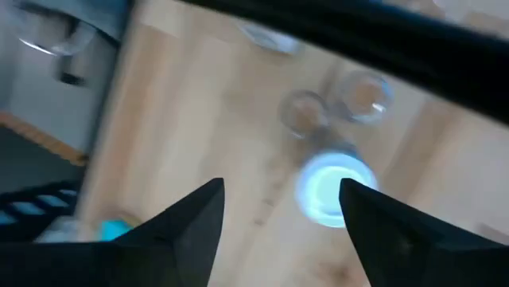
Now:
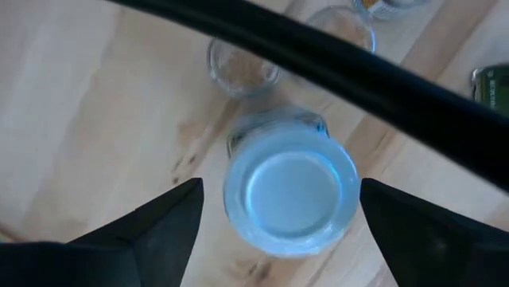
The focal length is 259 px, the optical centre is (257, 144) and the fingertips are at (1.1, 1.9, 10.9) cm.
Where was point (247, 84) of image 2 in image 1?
[308, 130]
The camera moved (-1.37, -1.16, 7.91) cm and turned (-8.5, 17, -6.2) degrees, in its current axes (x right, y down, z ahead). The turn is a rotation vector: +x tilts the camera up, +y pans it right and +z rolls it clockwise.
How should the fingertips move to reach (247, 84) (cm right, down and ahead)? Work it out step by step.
Same point in image 1: (308, 130)
Lens distortion: small
Corrected for the turn = (308, 130) rotated by (8.5, -17, 6.2) degrees = (234, 93)
Parallax in x = 234 − 247 = -13 px
Pixels from centre = 234 − 257 = -23 px
Depth = (focal length × move right − pixels from centre × move ahead) / parallax = (259 × (-1.37) − (-23) × 7.91) / (-13) = (-354.83 − (-181.93)) / (-13) = -172.9 / (-13) = 13.3 cm
Right of the camera = (x − centre x) × depth / focal length = (247 − 257) × 13.3 / 259 = -0.5 cm
Down from the camera = (y − centre y) × depth / focal length = (84 − 144) × 13.3 / 259 = -3.1 cm
Offset = (right, down, depth) − fingertips = (-0.5, -3.1, 13.3) − (1.1, 1.9, 10.9) = (-1.6, -5.0, 2.4) cm
Would the fingertips close on that exact spot? no
